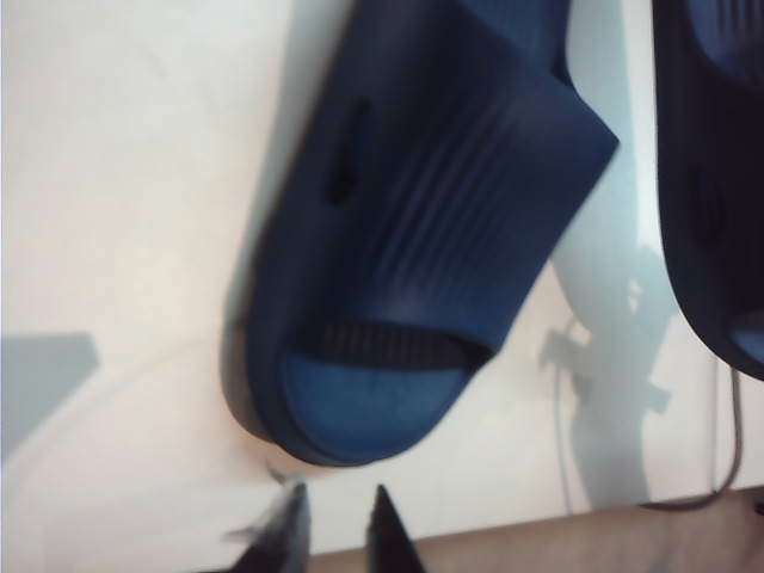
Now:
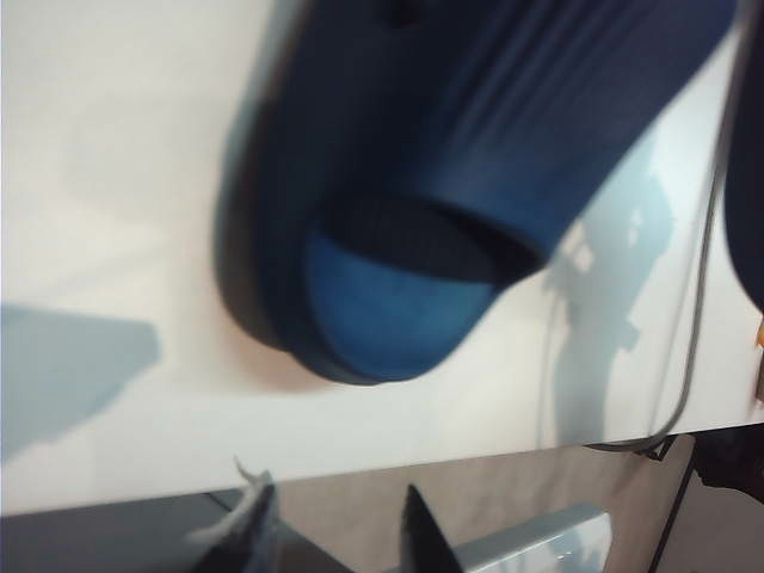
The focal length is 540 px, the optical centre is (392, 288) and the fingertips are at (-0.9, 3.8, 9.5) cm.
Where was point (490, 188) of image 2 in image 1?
[415, 306]
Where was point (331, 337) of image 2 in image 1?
[309, 431]
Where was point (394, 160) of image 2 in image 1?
[337, 297]
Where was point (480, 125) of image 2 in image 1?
[394, 266]
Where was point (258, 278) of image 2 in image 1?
[249, 390]
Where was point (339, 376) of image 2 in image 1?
[322, 462]
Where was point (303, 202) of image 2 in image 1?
[277, 333]
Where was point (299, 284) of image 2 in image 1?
[277, 393]
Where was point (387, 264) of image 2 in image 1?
[361, 366]
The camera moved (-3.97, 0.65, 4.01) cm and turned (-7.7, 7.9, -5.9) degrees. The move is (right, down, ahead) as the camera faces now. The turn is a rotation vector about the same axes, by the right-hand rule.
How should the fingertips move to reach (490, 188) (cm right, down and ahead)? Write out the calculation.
In image 1: (415, 306)
Lens distortion: small
With the camera's turn undone = (415, 306) rotated by (7.7, -7.9, 5.9) degrees = (342, 232)
Shift in x = 342 − 490 = -148 px
Pixels from centre = 342 − 392 = -50 px
Depth = (focal length × move right − pixels from centre × move ahead) / shift = (540 × (-3.97) − (-50) × 4.01) / (-148) = (-2143.8 − (-200.5)) / (-148) = -1943.3 / (-148) = 13.1 cm
Right of the camera = (x − centre x) × depth / focal length = (490 − 392) × 13.1 / 540 = 2.4 cm
Down from the camera = (y − centre y) × depth / focal length = (188 − 288) × 13.1 / 540 = -2.4 cm
Offset = (right, down, depth) − fingertips = (2.4, -2.4, 13.1) − (-0.9, 3.8, 9.5) = (3.3, -6.2, 3.6) cm
If I closed now, would that point be between the fingertips? no
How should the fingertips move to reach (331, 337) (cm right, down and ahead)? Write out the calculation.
In image 1: (309, 431)
Lens distortion: small
With the camera's turn undone = (309, 431) rotated by (7.7, -7.9, 5.9) degrees = (223, 346)
Shift in x = 223 − 331 = -108 px
Pixels from centre = 223 − 392 = -169 px
Depth = (focal length × move right − pixels from centre × move ahead) / shift = (540 × (-3.97) − (-169) × 4.01) / (-108) = (-2143.8 − (-677.69)) / (-108) = -1466.11 / (-108) = 13.6 cm
Right of the camera = (x − centre x) × depth / focal length = (331 − 392) × 13.6 / 540 = -1.5 cm
Down from the camera = (y − centre y) × depth / focal length = (337 − 288) × 13.6 / 540 = 1.2 cm
Offset = (right, down, depth) − fingertips = (-1.5, 1.2, 13.6) − (-0.9, 3.8, 9.5) = (-0.6, -2.6, 4.1) cm
If I closed now, would that point be between the fingertips? no
